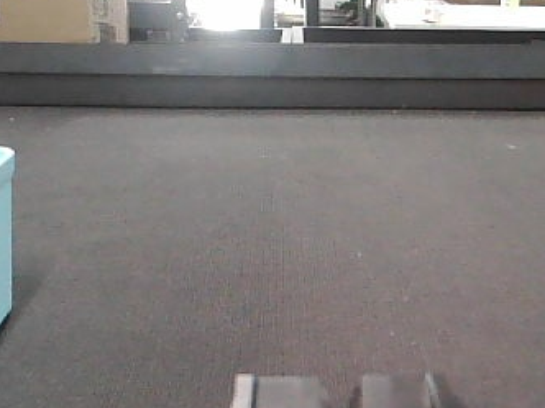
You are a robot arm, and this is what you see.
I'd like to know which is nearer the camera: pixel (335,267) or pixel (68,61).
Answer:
pixel (335,267)
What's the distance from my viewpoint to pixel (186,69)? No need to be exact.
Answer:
approx. 1.01 meters
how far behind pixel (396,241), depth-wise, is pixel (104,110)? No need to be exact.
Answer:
approx. 0.40 meters
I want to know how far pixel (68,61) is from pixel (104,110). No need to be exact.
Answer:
approx. 0.07 meters
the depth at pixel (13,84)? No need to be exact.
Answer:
approx. 1.03 meters
